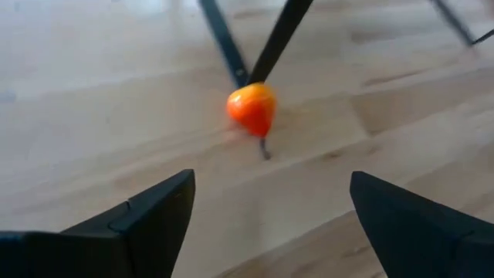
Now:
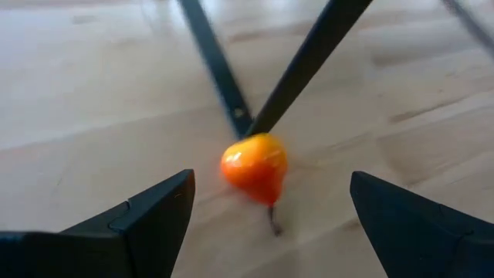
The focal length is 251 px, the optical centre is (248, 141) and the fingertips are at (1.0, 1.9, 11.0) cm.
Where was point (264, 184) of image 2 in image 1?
[257, 119]
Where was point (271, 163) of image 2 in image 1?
[262, 103]
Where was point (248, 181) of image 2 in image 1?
[245, 116]
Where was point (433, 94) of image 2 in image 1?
[402, 66]
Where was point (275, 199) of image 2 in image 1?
[266, 133]
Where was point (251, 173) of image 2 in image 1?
[248, 111]
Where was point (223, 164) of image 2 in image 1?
[228, 104]
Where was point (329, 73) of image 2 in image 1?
[314, 46]
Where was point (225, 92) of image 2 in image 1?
[228, 56]
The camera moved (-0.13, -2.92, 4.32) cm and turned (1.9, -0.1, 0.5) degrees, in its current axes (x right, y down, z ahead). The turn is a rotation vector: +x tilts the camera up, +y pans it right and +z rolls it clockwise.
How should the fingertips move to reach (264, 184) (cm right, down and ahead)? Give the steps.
In image 1: (257, 119)
Lens distortion: small
Corrected for the turn = (257, 119) rotated by (-1.9, 0.1, -0.5) degrees = (257, 127)
Parallax in y = 127 - 184 = -57 px
Pixels from centre = 127 - 141 = -14 px
Depth = (focal length · move down - pixels from centre · move ahead) / parallax = (251 · (-2.92) - (-14) · 4.32) / (-57) = (-732.92 - (-60.48)) / (-57) = -672.44 / (-57) = 11.8 cm
Right of the camera = (x - centre x) · depth / focal length = (264 - 248) · 11.8 / 251 = 0.8 cm
Down from the camera = (y - centre y) · depth / focal length = (184 - 141) · 11.8 / 251 = 2.0 cm
From the fingertips = (right, down, depth) - fingertips = (0.8, 2.0, 11.8) - (1.0, 1.9, 11.0) = (-0.2, 0.1, 0.8) cm
Between the fingers? maybe
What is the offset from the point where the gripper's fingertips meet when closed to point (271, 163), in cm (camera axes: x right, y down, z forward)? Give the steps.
In image 1: (262, 103)
Lens distortion: small
Corrected for the turn = (262, 103) rotated by (-1.9, 0.1, -0.5) degrees = (262, 111)
Parallax in y = 111 - 163 = -52 px
Pixels from centre = 111 - 141 = -30 px
Depth = (focal length · move down - pixels from centre · move ahead) / parallax = (251 · (-2.92) - (-30) · 4.32) / (-52) = (-732.92 - (-129.6)) / (-52) = -603.32 / (-52) = 11.6 cm
Right of the camera = (x - centre x) · depth / focal length = (271 - 248) · 11.6 / 251 = 1.1 cm
Down from the camera = (y - centre y) · depth / focal length = (163 - 141) · 11.6 / 251 = 1.0 cm
From the fingertips = (right, down, depth) - fingertips = (1.1, 1.0, 11.6) - (1.0, 1.9, 11.0) = (0.1, -0.9, 0.6) cm
Between the fingers? maybe
